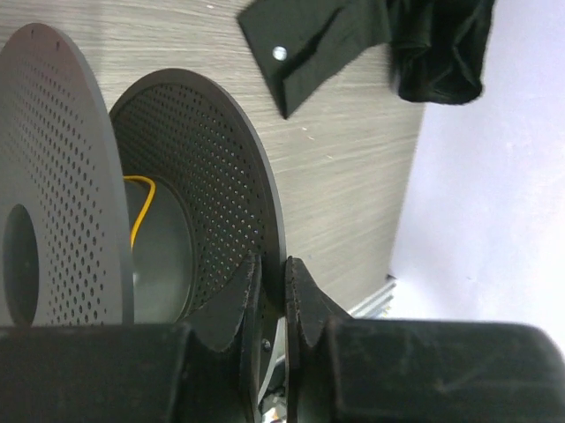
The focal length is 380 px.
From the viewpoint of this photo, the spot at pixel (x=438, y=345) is 32 millimeters away.
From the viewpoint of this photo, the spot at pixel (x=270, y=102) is 372 millimeters away.
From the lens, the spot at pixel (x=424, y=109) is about 619 millimeters away.
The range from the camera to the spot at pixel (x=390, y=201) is 643 millimeters.
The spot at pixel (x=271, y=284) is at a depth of 104 millimeters.
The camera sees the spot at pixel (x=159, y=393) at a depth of 29 millimeters.
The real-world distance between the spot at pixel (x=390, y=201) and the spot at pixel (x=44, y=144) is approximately 572 millimeters.
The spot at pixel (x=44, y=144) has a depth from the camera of 139 millimeters.
